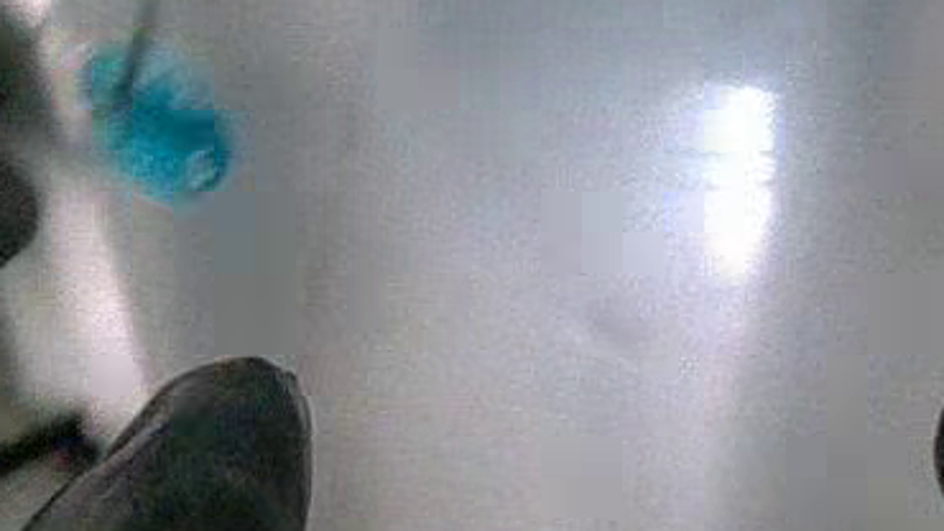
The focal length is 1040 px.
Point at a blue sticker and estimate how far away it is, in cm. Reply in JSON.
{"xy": [164, 139], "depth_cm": 40.5}
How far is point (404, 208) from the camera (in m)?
0.39
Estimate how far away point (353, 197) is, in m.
0.39
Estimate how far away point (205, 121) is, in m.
0.40
